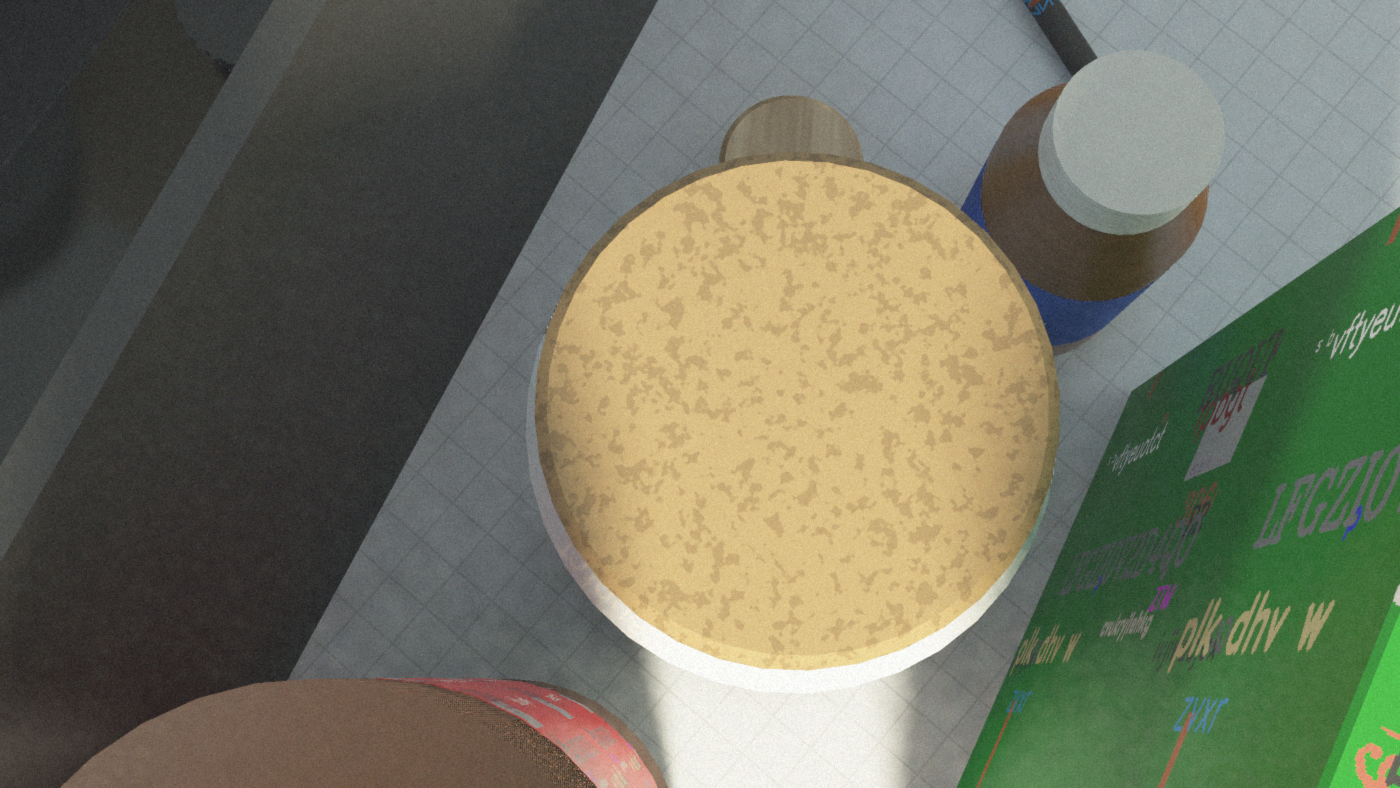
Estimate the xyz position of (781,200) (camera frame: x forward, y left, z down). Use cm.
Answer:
(24.0, -1.2, -2.8)

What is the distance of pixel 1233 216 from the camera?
384 millimetres

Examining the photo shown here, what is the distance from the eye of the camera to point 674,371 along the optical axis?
0.235 m

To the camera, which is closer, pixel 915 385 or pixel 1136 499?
pixel 915 385

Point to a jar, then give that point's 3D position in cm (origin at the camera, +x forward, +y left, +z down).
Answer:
(793,422), at (23.4, -1.3, 0.4)

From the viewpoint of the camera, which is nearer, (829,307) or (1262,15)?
(829,307)

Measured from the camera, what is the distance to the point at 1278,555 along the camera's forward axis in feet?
0.688

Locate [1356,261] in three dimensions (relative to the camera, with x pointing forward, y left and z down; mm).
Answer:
(238, -95, -19)

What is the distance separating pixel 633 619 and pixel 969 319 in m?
0.067

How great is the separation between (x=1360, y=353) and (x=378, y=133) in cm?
14.7

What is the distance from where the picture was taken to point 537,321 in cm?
38.1

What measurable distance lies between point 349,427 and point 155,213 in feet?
0.370

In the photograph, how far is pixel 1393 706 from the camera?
0.163 metres

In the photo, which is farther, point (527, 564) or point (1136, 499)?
point (527, 564)

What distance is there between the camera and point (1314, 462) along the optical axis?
8.39 inches

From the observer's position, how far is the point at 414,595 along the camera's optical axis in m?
0.370

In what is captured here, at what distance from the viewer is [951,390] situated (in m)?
0.235

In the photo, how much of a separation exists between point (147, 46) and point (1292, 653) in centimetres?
29.7
